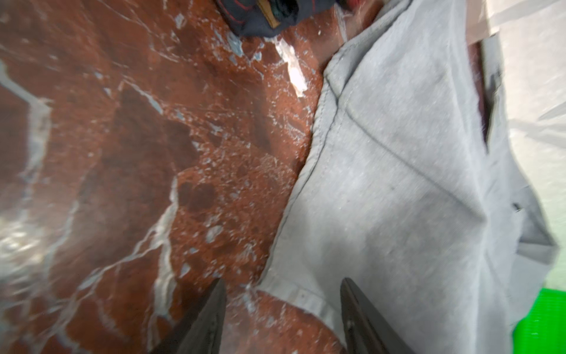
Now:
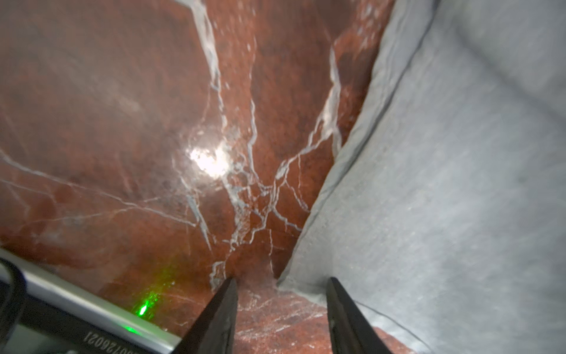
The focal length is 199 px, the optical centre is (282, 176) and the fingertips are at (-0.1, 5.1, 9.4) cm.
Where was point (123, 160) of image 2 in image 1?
out of view
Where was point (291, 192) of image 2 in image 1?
[95, 307]
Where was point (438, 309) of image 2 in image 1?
out of view
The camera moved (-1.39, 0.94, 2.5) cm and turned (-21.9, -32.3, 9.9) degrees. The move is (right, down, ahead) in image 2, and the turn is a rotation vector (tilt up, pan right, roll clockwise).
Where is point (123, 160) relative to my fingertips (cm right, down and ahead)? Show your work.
Same point in image 1: out of view, so can't triangulate
Depth ≈ 7.8 cm
Right of the camera = (x - centre x) * depth / focal length = (123 - 282) * 7.8 / 199 = -6.2 cm
Down from the camera = (y - centre y) * depth / focal length = (160 - 176) * 7.8 / 199 = -0.6 cm
From the fingertips = (right, down, depth) - fingertips = (-6.2, -0.6, 7.8) - (-0.1, 5.1, 9.4) = (-6.1, -5.7, -1.6) cm
Between the fingers? no
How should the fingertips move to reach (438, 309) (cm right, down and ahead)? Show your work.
Same point in image 1: out of view, so can't triangulate
Depth ≈ 10.6 cm
Right of the camera ≈ 8.4 cm
Down from the camera ≈ 6.7 cm
From the fingertips = (right, down, depth) - fingertips = (8.4, 6.7, 10.6) - (-0.1, 5.1, 9.4) = (8.5, 1.6, 1.2) cm
Between the fingers? no
